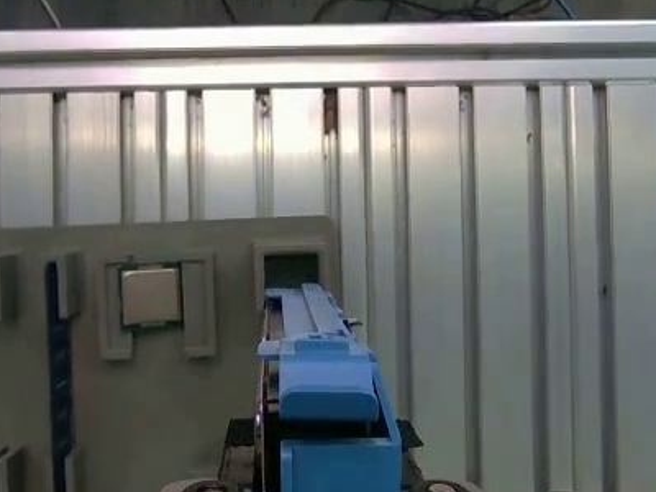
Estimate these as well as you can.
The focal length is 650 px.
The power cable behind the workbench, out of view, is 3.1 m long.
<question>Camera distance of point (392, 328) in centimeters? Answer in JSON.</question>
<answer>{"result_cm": 38.9}</answer>
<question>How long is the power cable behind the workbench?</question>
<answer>3.1 m long</answer>
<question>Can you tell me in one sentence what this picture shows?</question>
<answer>A blue gripper reaches over a grey holder with a square silver chip and a dark blue strip in it, all above a slatted metal surface.</answer>
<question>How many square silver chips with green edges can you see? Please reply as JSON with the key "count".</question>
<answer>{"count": 1}</answer>
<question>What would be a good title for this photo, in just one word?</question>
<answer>Gripper</answer>
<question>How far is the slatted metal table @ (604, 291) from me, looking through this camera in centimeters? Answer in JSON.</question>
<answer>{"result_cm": 40.4}</answer>
